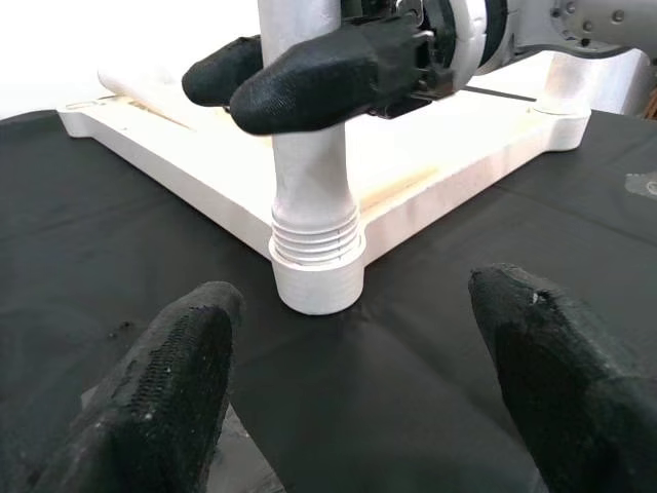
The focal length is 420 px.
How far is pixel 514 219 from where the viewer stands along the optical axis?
1.021 ft

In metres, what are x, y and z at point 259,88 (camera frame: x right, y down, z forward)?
(-0.021, -0.044, 0.116)

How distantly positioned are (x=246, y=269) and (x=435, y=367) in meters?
0.129

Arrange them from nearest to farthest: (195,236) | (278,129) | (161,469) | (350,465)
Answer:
(161,469)
(278,129)
(350,465)
(195,236)

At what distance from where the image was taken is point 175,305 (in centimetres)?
8.2

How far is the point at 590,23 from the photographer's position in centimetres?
17.6

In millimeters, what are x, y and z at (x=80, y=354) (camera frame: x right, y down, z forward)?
(-127, 55, 208)

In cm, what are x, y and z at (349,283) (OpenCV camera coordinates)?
(0.9, 2.0, 22.3)

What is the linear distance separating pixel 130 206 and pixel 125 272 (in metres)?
0.093

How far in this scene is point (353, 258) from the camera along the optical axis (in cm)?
21.6

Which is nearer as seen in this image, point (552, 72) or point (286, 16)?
point (286, 16)

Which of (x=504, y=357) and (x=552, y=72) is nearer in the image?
(x=504, y=357)

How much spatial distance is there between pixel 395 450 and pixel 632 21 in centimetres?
19.5

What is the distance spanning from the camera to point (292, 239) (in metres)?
0.206

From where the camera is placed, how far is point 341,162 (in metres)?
0.194

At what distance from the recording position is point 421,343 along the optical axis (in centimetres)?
21.2

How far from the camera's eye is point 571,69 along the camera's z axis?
1.227 feet

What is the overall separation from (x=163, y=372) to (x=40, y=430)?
15.5cm

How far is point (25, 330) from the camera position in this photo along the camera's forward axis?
8.84 inches

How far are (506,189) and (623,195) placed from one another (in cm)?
9.8

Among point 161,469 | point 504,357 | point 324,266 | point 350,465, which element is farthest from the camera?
point 324,266

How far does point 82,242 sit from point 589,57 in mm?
326

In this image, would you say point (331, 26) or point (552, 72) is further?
point (552, 72)
